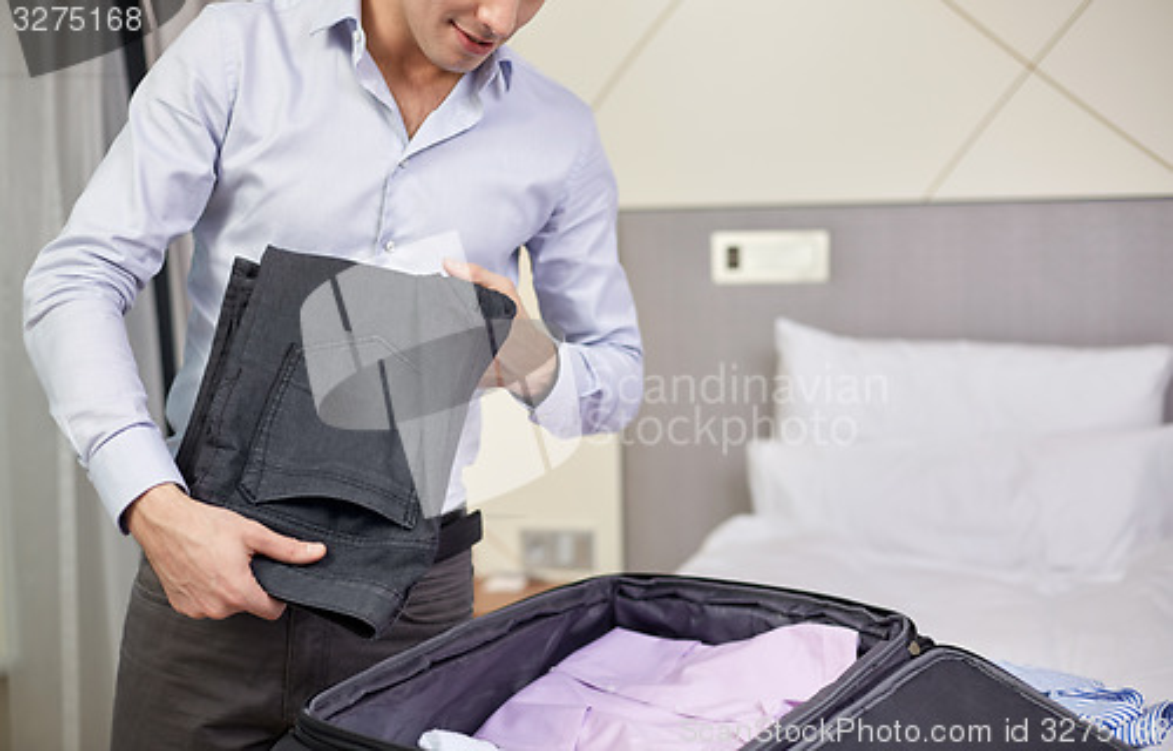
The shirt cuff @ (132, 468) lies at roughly 1.8 m from the camera.
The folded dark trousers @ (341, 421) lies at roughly 1.8 m from the camera.
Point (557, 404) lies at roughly 2.1 m from the camera.
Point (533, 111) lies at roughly 2.2 m from the camera.
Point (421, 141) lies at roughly 2.1 m from the camera.
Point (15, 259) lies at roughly 2.7 m from the camera.
